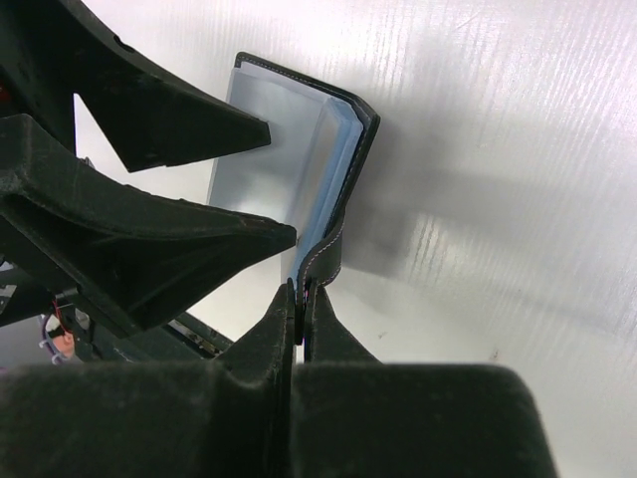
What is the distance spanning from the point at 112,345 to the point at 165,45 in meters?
0.315

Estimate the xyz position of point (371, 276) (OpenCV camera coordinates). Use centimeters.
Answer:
(2.9, 2.0, 22.7)

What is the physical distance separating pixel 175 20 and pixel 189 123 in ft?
0.420

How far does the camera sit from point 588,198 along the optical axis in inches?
6.35

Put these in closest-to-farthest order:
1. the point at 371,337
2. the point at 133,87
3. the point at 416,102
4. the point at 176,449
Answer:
the point at 176,449
the point at 133,87
the point at 416,102
the point at 371,337

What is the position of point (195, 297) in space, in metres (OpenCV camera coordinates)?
(-0.055, 0.024, 0.170)

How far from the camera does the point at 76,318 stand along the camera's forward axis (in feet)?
1.484

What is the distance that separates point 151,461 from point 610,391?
20.8 centimetres

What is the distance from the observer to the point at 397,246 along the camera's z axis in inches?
8.44

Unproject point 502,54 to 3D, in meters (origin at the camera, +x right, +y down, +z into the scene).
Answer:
(0.078, -0.081, 0.167)

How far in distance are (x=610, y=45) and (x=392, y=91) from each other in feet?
0.294

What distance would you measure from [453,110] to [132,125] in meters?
0.152

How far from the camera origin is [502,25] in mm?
165

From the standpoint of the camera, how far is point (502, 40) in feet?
0.546

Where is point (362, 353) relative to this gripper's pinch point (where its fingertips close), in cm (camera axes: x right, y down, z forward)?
(1.5, 0.4, -6.5)

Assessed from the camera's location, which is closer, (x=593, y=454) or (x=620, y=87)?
(x=620, y=87)

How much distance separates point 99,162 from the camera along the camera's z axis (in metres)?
0.362

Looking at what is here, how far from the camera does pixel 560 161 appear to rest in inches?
6.46

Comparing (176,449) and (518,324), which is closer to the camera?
(176,449)

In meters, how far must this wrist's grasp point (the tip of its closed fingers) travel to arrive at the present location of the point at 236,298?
0.162

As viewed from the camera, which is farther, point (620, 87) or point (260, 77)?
point (260, 77)

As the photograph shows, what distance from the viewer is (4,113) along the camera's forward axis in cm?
11.6

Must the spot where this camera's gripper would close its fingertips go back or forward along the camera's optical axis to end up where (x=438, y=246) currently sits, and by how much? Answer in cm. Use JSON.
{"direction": "forward", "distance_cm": 5.2}

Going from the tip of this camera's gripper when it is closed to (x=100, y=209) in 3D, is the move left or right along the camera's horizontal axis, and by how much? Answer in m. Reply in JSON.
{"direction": "left", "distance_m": 0.054}

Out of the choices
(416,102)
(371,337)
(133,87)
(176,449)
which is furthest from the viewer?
(371,337)

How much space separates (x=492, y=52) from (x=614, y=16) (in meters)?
0.043

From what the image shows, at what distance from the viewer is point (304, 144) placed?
224 mm
